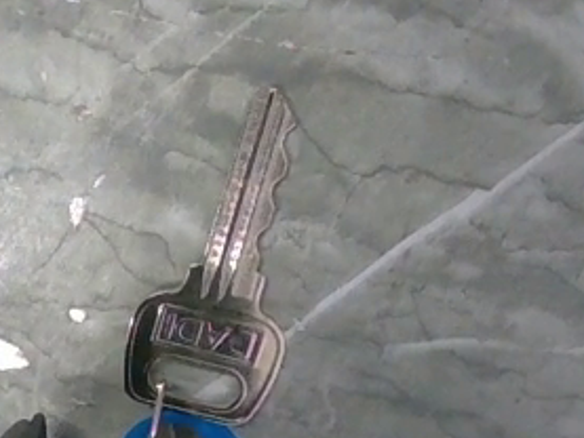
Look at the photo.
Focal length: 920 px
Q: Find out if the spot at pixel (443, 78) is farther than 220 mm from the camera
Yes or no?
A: no
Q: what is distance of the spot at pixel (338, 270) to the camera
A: 145 mm
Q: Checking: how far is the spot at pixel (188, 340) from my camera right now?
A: 147 mm
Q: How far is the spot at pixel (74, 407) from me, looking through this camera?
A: 149 mm
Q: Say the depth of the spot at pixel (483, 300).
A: 147 mm
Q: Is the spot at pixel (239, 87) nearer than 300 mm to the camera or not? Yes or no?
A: yes
